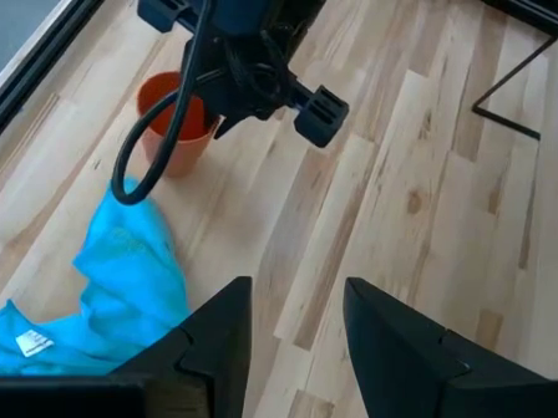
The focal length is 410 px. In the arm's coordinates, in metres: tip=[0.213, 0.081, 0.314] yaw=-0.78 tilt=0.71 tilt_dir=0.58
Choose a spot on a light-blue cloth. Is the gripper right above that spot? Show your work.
Light-blue cloth: at (133, 299)
Going straight down, the gripper lands at: (222, 353)
Offset right in the image ≈ -0.087 m
Offset up in the image ≈ 0.045 m
Image right, in the arm's axes = (cos(yaw), sin(yaw)) = (cos(-0.78), sin(-0.78)) = (0.711, -0.703)
Image up, in the arm's axes = (-sin(yaw), cos(yaw)) = (0.703, 0.711)
Move = offset right × image right + offset up × image up = -0.087 × (0.711, -0.703) + 0.045 × (0.703, 0.711) = (-0.030, 0.093) m
New position = tip + move = (0.213, 0.081) + (-0.030, 0.093) = (0.183, 0.174) m
Length of the move = √((-0.030)² + 0.093²) = 0.098 m
Lined up (within 0.02 m)? 0.098 ≥ 0.02, so no
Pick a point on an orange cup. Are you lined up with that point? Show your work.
Orange cup: at (183, 161)
Going straight down, the gripper lands at: (222, 353)
Offset right in the image ≈ -0.051 m
Offset up in the image ≈ 0.190 m
Image right, in the arm's axes = (cos(yaw), sin(yaw)) = (cos(-0.78), sin(-0.78)) = (0.711, -0.703)
Image up, in the arm's axes = (-sin(yaw), cos(yaw)) = (0.703, 0.711)
Move = offset right × image right + offset up × image up = -0.051 × (0.711, -0.703) + 0.190 × (0.703, 0.711) = (0.097, 0.171) m
New position = tip + move = (0.213, 0.081) + (0.097, 0.171) = (0.310, 0.252) m
Length of the move = √(0.097² + 0.171²) = 0.197 m
Lined up (within 0.02 m)? 0.197 ≥ 0.02, so no
